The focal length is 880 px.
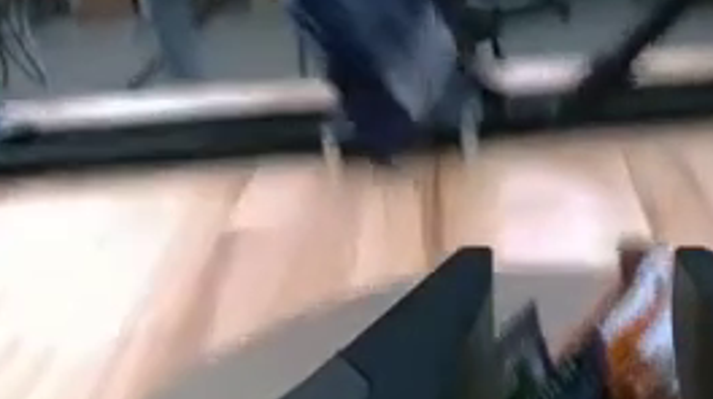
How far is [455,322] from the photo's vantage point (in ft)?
0.27

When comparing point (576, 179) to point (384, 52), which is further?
point (576, 179)

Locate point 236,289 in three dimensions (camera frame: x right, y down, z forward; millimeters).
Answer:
(-68, 53, 542)

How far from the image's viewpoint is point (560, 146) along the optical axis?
0.66m

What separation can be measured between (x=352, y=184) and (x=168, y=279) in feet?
0.49

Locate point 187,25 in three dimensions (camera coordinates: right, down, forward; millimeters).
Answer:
(-421, -450, 2317)

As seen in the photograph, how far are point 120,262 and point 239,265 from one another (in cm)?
8.1

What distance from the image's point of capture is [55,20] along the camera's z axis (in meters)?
4.07

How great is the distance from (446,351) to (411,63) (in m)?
0.17

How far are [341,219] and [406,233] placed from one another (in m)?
0.05

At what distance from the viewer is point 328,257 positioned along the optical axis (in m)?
0.56

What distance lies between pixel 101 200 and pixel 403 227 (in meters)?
0.24

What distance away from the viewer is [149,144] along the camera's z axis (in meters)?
0.74

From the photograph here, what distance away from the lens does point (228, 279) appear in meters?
0.55

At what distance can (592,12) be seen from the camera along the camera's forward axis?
11.561 ft

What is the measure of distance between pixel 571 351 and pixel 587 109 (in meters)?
0.37

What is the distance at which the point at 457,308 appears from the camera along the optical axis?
0.09 metres

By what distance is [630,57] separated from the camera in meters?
0.65

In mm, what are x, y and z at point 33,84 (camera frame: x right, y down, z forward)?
(-1192, -441, 3512)
